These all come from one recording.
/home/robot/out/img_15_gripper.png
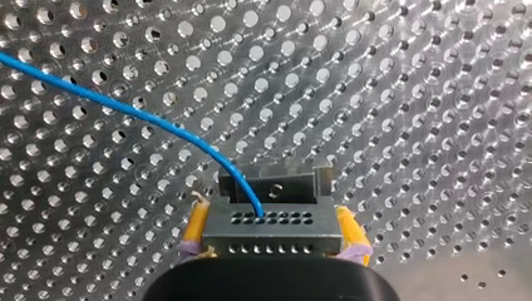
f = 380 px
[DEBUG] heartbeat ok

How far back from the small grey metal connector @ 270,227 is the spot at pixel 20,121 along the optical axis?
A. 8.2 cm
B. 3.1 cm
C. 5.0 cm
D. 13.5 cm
D
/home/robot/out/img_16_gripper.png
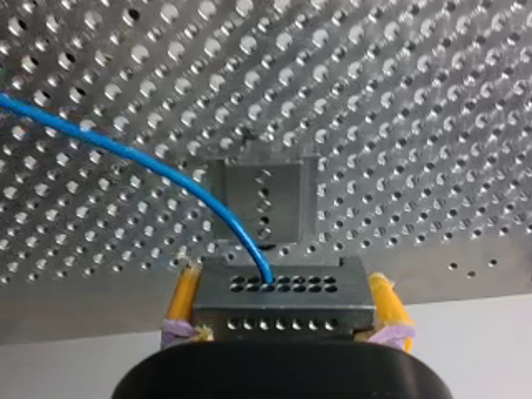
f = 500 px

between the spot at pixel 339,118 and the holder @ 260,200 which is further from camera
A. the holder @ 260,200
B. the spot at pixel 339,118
B
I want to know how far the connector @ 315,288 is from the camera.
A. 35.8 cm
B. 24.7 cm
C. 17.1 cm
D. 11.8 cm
D
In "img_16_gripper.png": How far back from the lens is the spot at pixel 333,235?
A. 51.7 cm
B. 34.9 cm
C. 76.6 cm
B
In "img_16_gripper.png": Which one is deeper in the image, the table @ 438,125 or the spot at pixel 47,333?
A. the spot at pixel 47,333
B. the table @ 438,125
A
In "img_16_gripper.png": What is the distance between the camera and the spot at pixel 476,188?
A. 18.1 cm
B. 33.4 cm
B
